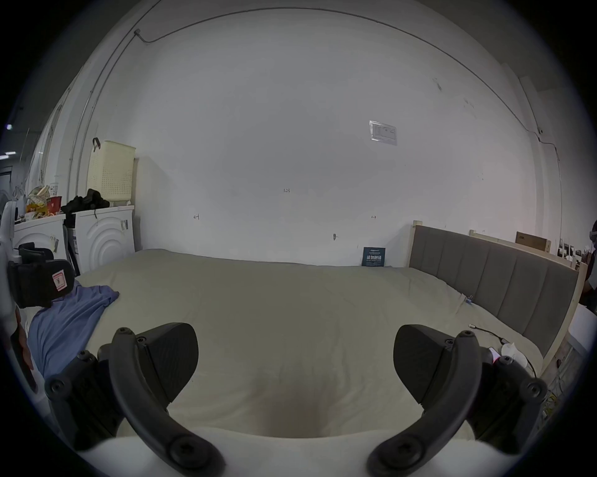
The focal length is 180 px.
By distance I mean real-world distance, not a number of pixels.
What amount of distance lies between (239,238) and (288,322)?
2.578 ft

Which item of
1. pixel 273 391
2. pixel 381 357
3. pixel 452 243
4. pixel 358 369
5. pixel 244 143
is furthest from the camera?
pixel 244 143

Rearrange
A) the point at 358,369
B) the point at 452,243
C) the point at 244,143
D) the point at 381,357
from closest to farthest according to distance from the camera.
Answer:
1. the point at 358,369
2. the point at 381,357
3. the point at 452,243
4. the point at 244,143

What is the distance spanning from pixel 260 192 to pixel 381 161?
863 mm

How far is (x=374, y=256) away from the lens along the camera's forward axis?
1.188 m

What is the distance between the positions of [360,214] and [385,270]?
0.408 m

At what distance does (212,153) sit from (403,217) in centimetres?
143.9

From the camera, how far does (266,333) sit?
1.467 feet

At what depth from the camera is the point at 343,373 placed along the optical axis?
1.040ft

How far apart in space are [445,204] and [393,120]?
2.630 ft

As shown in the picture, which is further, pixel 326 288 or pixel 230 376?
pixel 326 288

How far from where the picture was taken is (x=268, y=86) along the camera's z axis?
3.155 feet

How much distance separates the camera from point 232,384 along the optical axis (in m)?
0.265

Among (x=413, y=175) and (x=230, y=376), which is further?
(x=413, y=175)

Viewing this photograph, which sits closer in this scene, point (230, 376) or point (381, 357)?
point (230, 376)

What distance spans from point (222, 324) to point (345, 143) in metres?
1.209

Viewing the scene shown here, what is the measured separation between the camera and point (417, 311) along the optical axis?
21.14 inches

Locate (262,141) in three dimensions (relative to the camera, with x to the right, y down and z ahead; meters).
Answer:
(-0.239, -0.647, 1.047)

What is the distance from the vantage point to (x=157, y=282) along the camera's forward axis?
62.0cm

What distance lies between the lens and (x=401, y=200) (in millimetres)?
1123

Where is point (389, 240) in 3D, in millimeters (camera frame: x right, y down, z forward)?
(656, 12, 1171)

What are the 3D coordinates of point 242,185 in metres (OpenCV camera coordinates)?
(-0.371, -0.350, 1.095)

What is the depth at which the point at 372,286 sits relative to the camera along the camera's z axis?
0.781 metres
